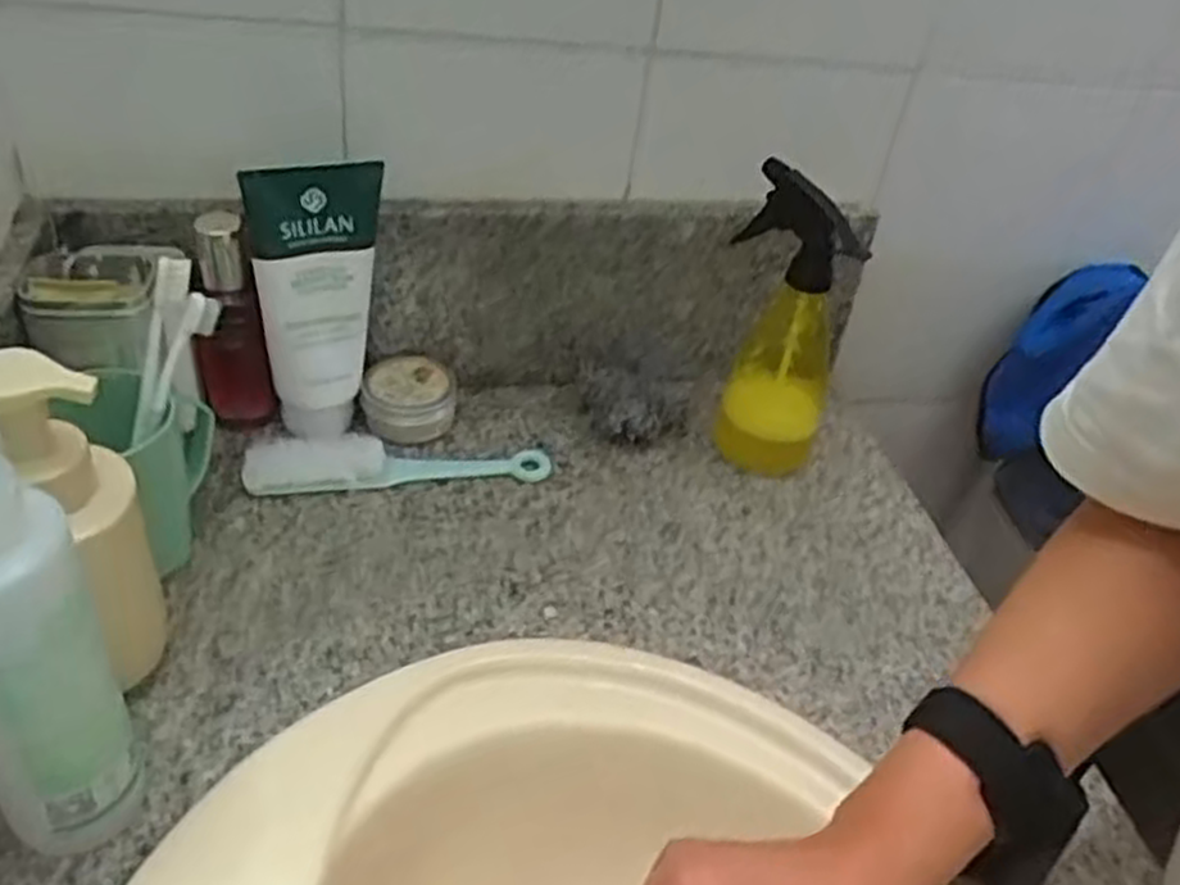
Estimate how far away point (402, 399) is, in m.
0.69
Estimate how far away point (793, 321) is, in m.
0.66
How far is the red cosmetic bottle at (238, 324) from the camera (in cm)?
65.2
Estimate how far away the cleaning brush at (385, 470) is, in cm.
67.8
